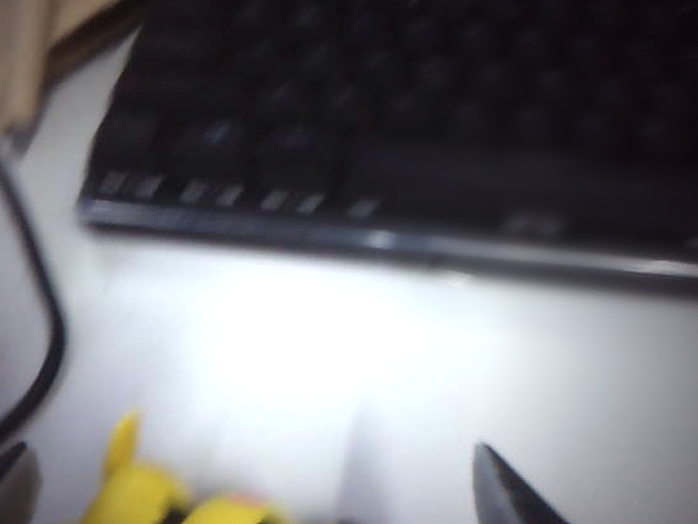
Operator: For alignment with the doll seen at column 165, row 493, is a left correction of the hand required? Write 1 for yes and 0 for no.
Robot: 1
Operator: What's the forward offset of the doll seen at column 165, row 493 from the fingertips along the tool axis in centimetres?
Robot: ~1.8 cm
